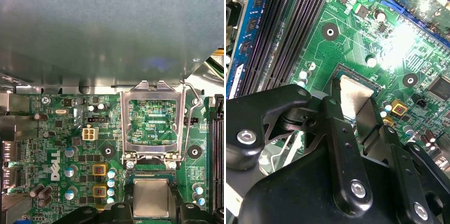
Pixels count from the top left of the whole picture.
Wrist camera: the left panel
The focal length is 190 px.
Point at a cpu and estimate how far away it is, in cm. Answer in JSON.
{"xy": [151, 196], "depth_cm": 15.8}
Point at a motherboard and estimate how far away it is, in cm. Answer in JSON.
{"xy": [58, 125], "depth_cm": 16.7}
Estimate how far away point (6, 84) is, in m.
0.16
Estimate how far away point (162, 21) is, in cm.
6.2
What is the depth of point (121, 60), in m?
0.10
